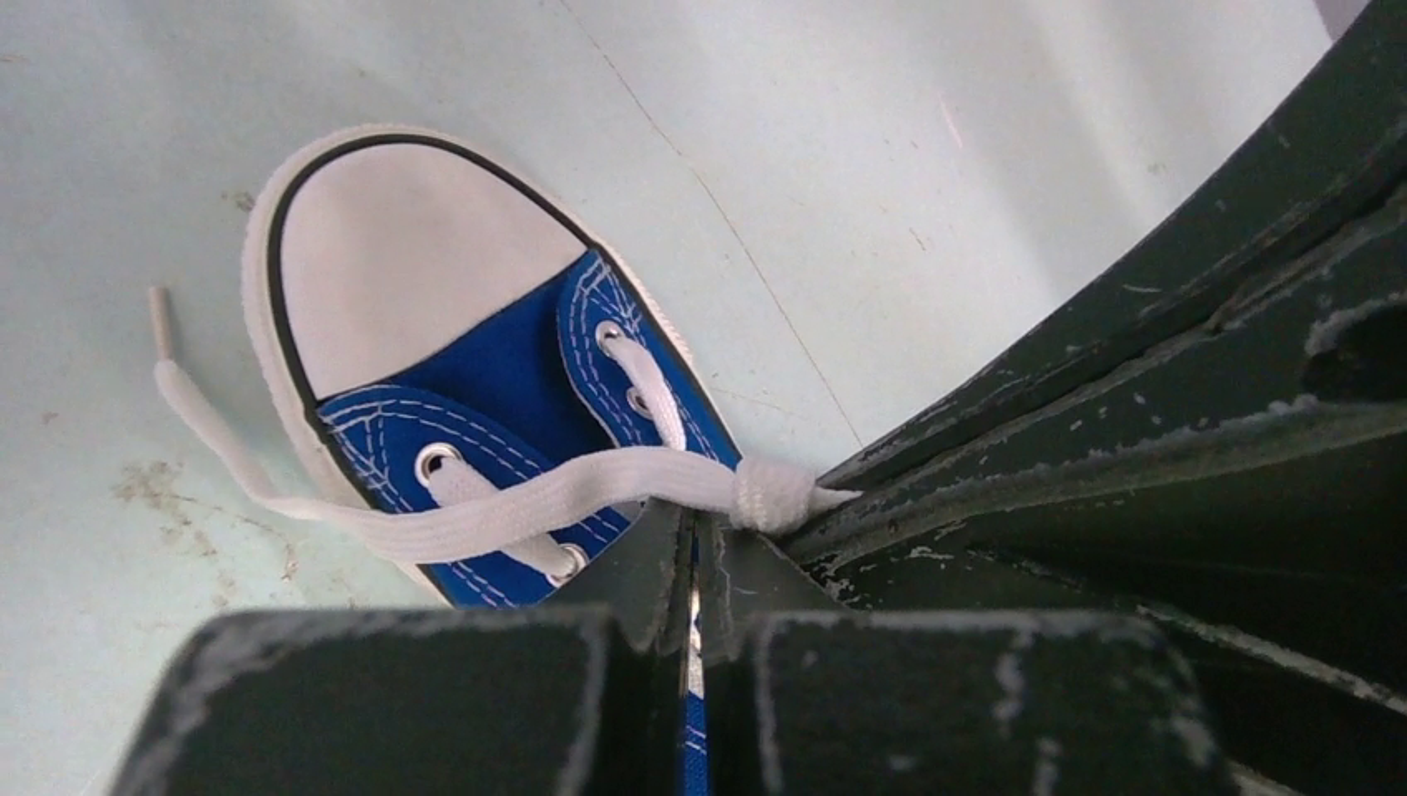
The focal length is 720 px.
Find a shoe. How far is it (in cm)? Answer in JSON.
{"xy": [495, 410], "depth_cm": 15.0}
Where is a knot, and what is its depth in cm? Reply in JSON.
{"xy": [778, 498], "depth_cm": 10.6}
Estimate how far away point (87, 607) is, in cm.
15.1
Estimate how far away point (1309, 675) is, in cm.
7.4
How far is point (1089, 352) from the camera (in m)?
0.079
